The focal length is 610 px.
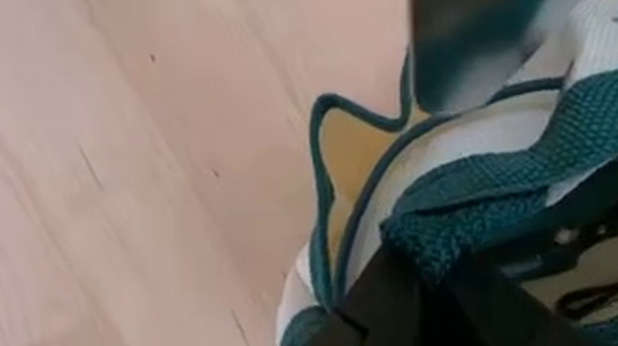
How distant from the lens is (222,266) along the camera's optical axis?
22.6 centimetres

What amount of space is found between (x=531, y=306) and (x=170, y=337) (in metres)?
0.174

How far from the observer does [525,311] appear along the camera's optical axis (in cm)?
7.3

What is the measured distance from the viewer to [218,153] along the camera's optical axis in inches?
8.93

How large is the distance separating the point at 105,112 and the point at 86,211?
3.6cm

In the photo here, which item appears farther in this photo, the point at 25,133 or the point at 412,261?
the point at 25,133

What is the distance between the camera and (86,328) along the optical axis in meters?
0.224

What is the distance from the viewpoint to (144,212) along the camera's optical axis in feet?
0.741

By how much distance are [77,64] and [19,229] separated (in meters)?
0.062

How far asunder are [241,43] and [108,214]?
7.8 centimetres

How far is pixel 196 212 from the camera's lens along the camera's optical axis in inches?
8.90

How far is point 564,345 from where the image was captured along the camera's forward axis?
0.065 m

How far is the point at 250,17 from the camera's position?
0.228 meters

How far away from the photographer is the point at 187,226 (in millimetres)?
226

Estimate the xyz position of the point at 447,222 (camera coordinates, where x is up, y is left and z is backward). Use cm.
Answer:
(-0.7, -2.1, -9.1)

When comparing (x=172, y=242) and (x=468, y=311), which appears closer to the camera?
(x=468, y=311)

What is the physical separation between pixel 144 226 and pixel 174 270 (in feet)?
0.064

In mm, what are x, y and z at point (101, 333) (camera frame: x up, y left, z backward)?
(-57, 73, -224)

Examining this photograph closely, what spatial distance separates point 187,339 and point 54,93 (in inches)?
3.95

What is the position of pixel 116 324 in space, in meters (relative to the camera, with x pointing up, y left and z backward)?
(-0.054, 0.068, -0.225)

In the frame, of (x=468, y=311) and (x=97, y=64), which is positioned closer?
(x=468, y=311)
